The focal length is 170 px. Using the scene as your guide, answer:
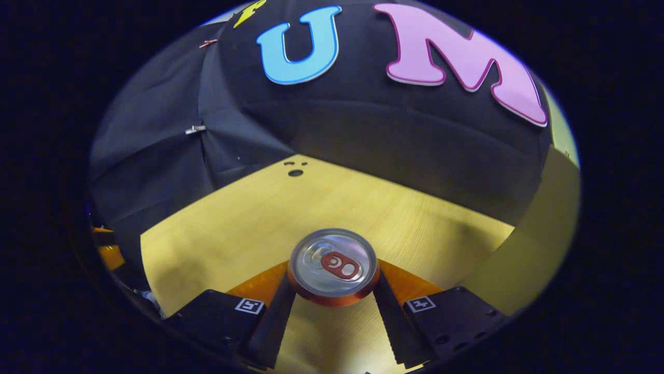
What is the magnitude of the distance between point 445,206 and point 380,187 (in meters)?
0.200

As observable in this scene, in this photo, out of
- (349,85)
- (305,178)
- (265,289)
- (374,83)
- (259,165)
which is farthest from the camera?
(259,165)

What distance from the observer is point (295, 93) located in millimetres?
404

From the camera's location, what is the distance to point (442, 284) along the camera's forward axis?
20.1cm

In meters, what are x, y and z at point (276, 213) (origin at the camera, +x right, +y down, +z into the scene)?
(-0.137, 0.059, 0.392)

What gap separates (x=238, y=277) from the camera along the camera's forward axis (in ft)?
0.760

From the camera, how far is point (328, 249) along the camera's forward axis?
0.100 m

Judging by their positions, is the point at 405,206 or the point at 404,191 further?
the point at 404,191

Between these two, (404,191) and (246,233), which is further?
(404,191)

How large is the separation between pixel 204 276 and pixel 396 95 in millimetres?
575

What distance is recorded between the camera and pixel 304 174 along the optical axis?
1.835 ft

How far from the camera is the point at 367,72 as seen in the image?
265 millimetres

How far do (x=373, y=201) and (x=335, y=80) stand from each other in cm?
35.6

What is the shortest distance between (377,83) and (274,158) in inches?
22.85

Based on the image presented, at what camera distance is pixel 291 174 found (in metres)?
0.568

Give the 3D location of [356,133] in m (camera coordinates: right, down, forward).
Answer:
(0.065, -0.179, 0.426)

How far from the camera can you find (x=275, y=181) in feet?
1.735

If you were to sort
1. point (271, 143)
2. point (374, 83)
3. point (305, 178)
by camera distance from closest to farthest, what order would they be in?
point (374, 83)
point (305, 178)
point (271, 143)

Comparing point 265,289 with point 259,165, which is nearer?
point 265,289

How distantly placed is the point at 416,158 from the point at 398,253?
253 mm

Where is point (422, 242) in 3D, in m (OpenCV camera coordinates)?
(0.180, 0.115, 0.286)

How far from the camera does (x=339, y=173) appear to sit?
54.9 cm

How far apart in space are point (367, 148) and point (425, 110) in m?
0.208
